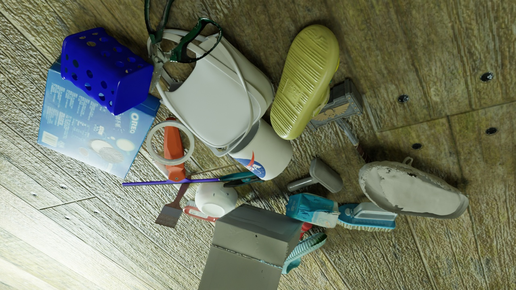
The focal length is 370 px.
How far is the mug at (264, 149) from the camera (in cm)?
72.1
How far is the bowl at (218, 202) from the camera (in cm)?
90.1
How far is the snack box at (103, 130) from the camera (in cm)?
74.8
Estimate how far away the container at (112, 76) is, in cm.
60.0
